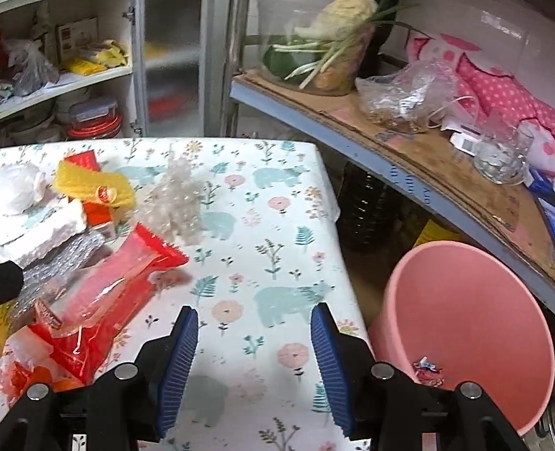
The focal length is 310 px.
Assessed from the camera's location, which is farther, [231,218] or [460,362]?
[460,362]

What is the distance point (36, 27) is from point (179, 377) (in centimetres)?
122.9

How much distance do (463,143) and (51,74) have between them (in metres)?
1.11

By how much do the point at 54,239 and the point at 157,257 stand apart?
0.10 metres

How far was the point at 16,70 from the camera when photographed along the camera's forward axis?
0.66 m

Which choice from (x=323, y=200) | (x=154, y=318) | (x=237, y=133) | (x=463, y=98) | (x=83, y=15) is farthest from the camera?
(x=83, y=15)

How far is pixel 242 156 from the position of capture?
0.38m

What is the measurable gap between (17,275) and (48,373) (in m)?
0.07

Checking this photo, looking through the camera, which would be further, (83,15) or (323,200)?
(83,15)

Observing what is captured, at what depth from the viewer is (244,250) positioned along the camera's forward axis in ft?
0.92

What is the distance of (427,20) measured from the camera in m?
0.54

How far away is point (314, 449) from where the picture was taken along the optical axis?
160 mm

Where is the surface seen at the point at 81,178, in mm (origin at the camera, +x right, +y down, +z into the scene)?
(-172, -43, 233)

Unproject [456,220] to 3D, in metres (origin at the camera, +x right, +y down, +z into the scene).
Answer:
(0.242, -0.008, 0.371)

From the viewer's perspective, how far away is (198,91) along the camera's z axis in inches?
26.02

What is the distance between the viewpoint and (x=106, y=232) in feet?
0.83

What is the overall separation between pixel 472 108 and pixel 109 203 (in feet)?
1.97

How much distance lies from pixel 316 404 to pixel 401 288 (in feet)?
0.51

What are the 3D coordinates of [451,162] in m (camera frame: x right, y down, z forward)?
(0.256, -0.093, 0.398)

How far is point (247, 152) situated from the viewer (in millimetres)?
388

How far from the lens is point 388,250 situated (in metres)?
0.80

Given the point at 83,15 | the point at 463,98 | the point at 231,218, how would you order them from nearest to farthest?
1. the point at 231,218
2. the point at 463,98
3. the point at 83,15

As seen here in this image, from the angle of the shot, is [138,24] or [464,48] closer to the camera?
[464,48]
